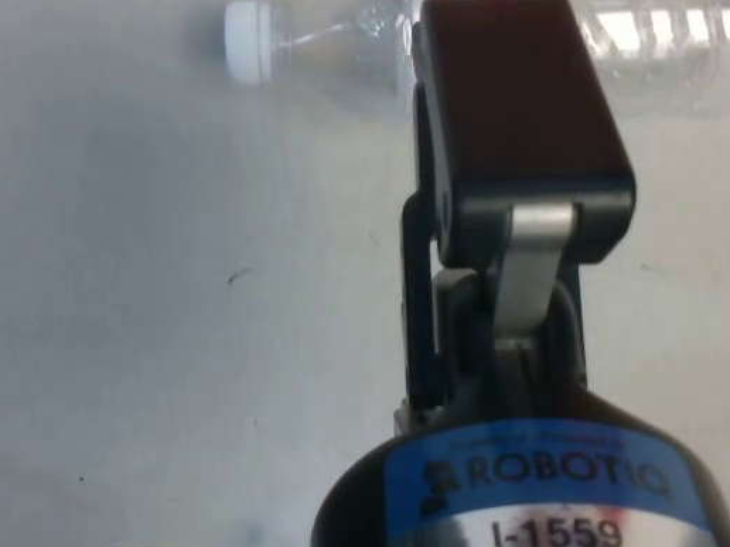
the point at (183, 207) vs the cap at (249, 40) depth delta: 10.0 centimetres
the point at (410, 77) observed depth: 33.5 centimetres
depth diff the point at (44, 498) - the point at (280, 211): 14.3 centimetres
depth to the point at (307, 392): 53.5 centimetres
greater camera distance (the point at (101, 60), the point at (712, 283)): the point at (712, 283)
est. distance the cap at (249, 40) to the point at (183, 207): 12.5 centimetres
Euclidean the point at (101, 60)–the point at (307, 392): 24.1 centimetres
